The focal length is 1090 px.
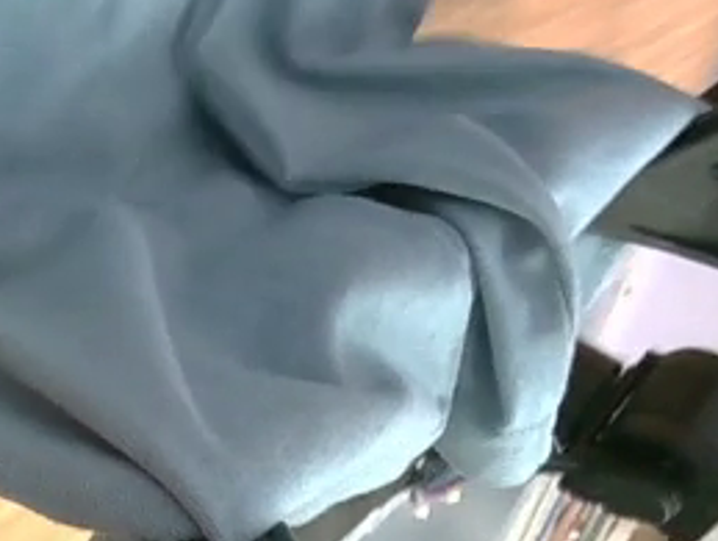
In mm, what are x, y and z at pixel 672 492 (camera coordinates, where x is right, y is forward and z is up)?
(147, 519, -105)

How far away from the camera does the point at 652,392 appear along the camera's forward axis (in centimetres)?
54.0

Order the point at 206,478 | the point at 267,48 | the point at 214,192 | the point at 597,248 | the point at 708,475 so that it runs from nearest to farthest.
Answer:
the point at 206,478
the point at 214,192
the point at 267,48
the point at 597,248
the point at 708,475

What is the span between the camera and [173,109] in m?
0.25

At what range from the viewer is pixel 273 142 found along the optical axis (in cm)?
24.1

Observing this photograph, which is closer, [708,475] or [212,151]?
[212,151]

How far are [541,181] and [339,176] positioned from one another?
0.136 feet

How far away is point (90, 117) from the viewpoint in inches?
8.82

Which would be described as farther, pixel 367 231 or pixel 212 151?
pixel 212 151

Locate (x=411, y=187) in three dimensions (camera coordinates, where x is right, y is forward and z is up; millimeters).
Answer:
(10, 227, 17)

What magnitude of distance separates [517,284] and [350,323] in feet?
0.20

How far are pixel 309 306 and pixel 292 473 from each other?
47mm

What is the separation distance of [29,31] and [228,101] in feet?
0.18

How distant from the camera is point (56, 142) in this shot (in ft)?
0.71

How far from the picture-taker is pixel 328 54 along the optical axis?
272 mm

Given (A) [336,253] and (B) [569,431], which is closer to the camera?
(A) [336,253]

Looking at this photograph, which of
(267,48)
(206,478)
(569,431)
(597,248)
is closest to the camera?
(206,478)

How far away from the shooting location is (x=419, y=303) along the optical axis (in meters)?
0.20

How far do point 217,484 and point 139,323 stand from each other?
0.120 ft

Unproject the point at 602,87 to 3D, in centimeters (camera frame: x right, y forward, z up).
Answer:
(5.7, 27.0, 4.3)

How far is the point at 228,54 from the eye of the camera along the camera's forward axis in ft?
0.83

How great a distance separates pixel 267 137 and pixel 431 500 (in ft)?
1.49

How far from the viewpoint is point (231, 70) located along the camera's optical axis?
251 millimetres
